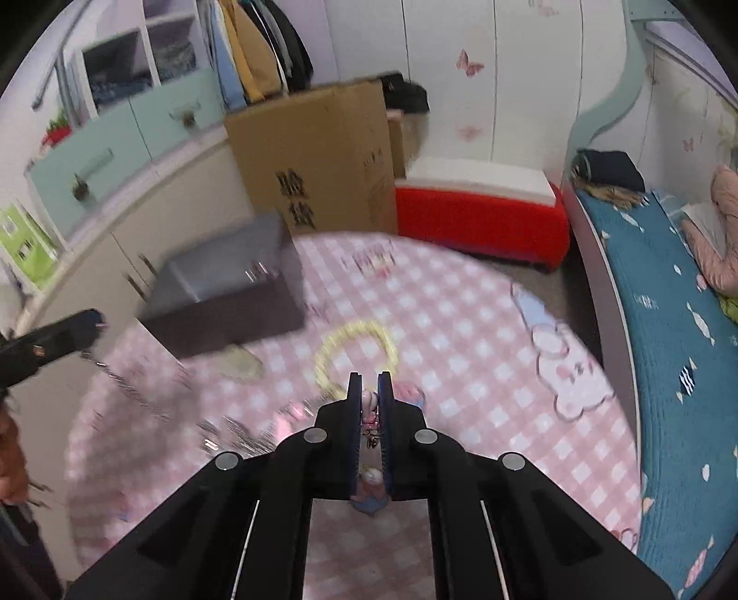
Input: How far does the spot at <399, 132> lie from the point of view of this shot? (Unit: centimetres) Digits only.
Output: 94.9
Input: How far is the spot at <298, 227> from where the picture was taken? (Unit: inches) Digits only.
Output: 37.9
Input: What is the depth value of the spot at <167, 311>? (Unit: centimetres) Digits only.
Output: 18.5
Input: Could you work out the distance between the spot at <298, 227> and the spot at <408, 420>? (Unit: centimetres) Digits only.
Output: 96.9
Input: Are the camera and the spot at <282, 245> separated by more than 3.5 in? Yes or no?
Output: yes
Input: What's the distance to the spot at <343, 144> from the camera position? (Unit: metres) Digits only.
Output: 0.663
